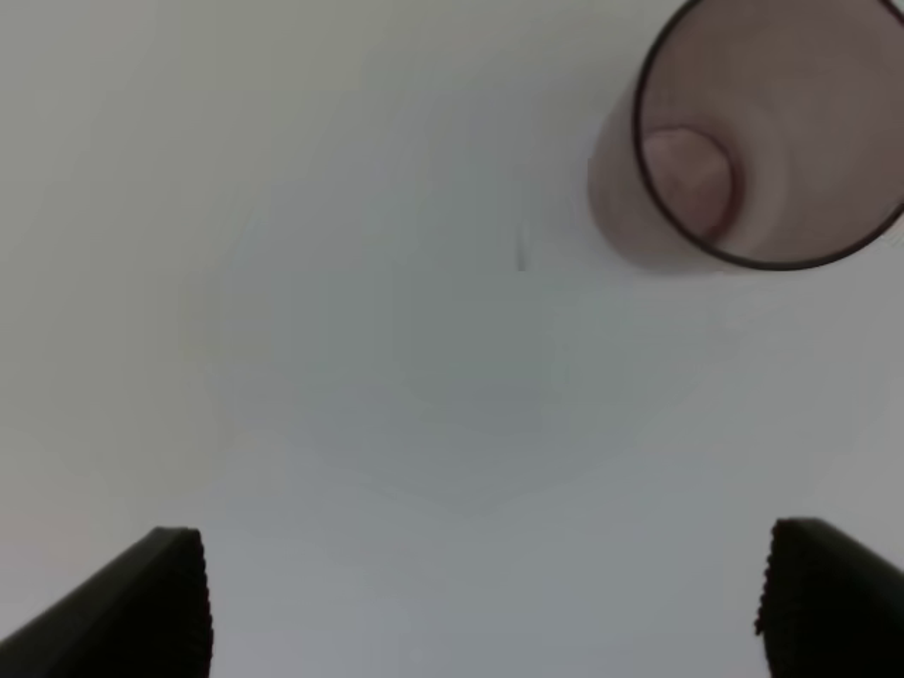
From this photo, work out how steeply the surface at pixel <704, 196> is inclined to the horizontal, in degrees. 4
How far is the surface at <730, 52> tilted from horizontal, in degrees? 90
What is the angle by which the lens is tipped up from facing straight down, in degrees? 1
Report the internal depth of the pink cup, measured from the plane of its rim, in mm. 94
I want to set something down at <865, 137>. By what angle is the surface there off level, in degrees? 78
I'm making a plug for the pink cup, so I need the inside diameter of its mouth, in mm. 60
